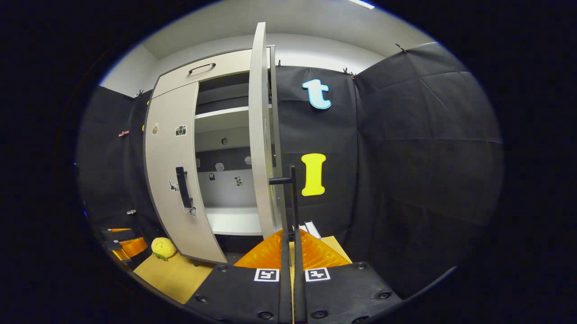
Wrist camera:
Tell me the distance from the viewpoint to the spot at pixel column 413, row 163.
0.424 m

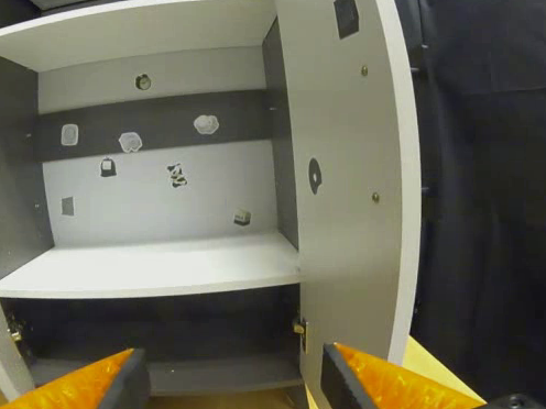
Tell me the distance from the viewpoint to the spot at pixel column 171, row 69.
0.676 m

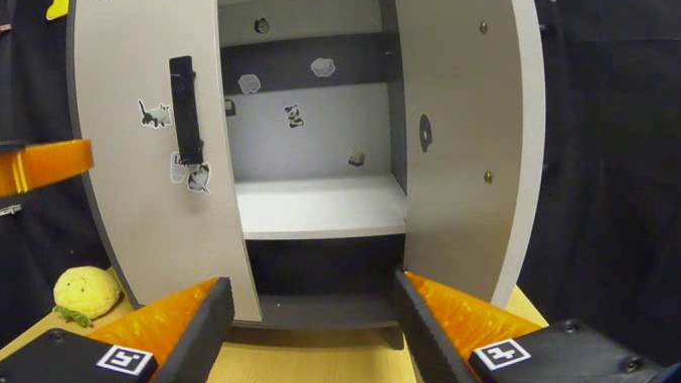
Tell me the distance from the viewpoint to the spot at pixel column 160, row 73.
0.283 m

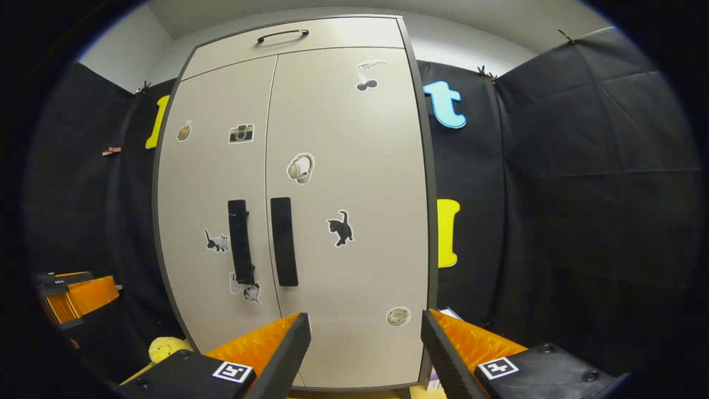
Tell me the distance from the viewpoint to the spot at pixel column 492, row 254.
0.964 m

